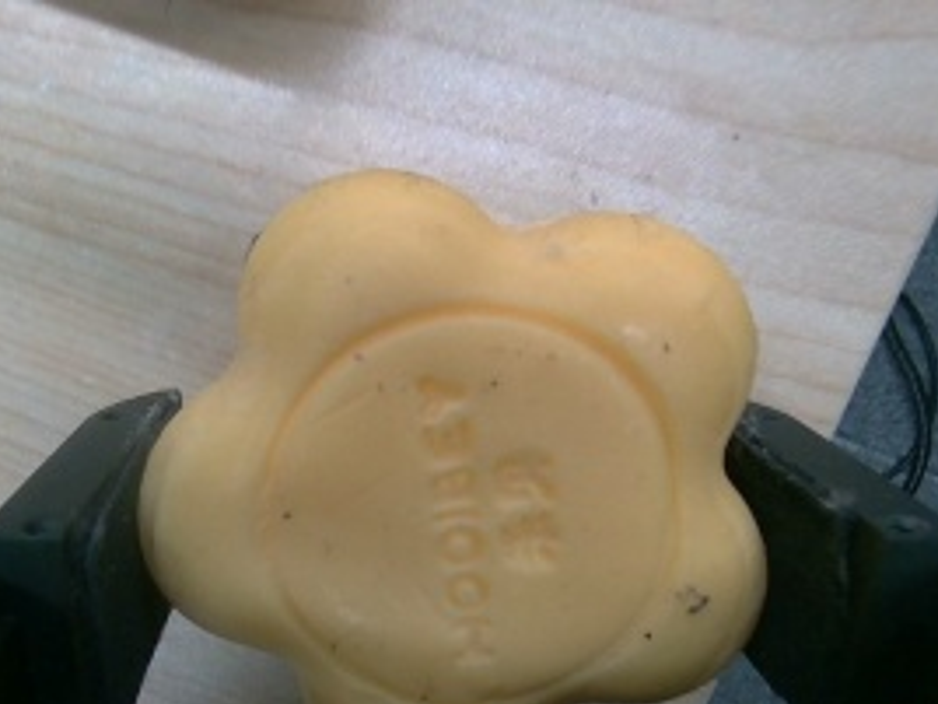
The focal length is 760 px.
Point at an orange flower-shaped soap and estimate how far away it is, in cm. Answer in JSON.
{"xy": [446, 516], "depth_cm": 6.6}
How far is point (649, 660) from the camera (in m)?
0.069
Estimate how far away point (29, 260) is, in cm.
10.9
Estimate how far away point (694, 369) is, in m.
0.066
